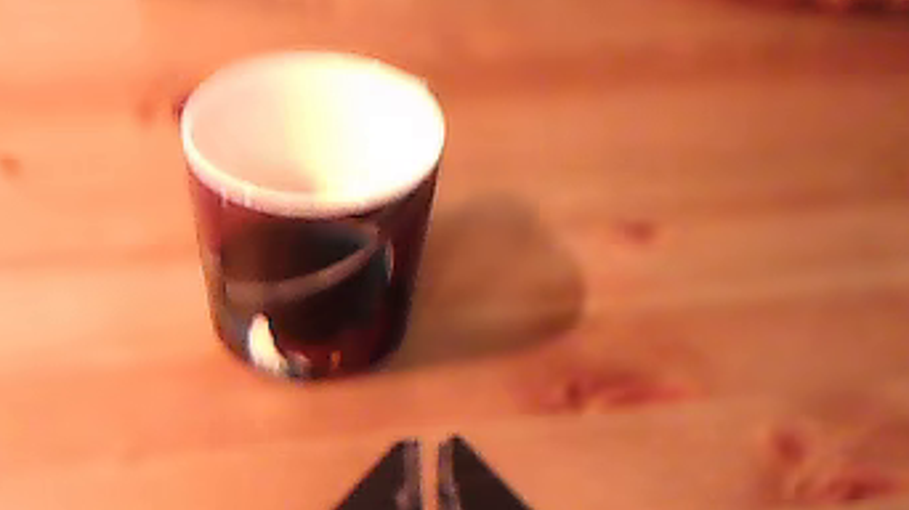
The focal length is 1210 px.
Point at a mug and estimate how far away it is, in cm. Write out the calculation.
Pixel: (312, 147)
Endpoints: (312, 51), (312, 378)
Apparent span = 378 − 51 = 327 px
True span ≈ 10.9 cm
Distance = focal length × true span ÷ apparent span = 1210 × 10.9 ÷ 327 = 40.3 cm
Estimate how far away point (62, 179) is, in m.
0.476
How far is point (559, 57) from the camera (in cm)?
57.2
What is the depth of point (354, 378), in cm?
39.9
